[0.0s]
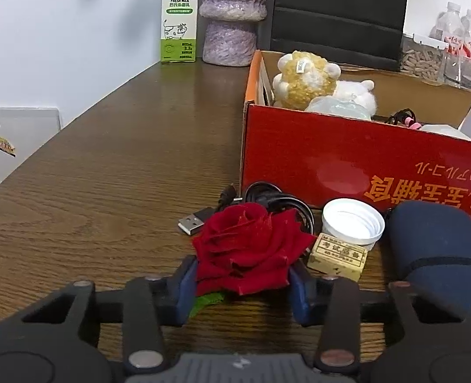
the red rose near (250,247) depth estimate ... 136 mm
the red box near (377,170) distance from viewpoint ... 204 mm
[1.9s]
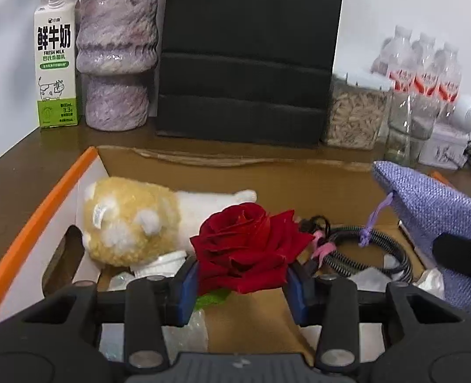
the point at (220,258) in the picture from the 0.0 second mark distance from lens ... 138 mm
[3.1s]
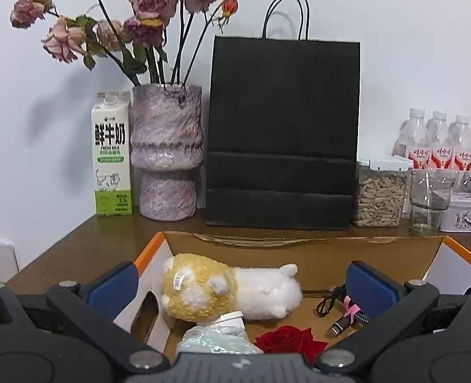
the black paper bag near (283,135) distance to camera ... 540 mm
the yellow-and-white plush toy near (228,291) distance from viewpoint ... 235 mm
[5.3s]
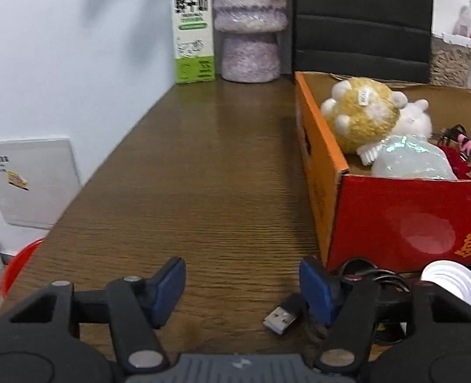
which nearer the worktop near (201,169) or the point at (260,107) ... the worktop near (201,169)
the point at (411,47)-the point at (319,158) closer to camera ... the point at (319,158)
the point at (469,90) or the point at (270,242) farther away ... the point at (469,90)
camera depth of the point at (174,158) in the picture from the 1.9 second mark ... 276 mm
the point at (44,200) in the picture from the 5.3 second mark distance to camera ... 932 mm
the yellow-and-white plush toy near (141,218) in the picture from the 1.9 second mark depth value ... 172 mm
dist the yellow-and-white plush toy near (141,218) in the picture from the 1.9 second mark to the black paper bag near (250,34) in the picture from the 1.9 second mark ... 362 mm
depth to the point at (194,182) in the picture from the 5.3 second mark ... 294 mm
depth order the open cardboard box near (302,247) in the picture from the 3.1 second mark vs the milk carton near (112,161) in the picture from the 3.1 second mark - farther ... the milk carton
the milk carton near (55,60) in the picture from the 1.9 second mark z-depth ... 446 mm
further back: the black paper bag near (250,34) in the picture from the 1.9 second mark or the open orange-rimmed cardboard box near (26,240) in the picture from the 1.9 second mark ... the black paper bag
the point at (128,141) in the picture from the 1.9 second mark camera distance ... 474 mm
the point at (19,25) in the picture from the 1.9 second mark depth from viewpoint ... 491 mm
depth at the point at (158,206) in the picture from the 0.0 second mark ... 227 mm
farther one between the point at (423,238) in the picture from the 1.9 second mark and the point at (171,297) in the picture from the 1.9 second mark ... the point at (423,238) in the picture from the 1.9 second mark
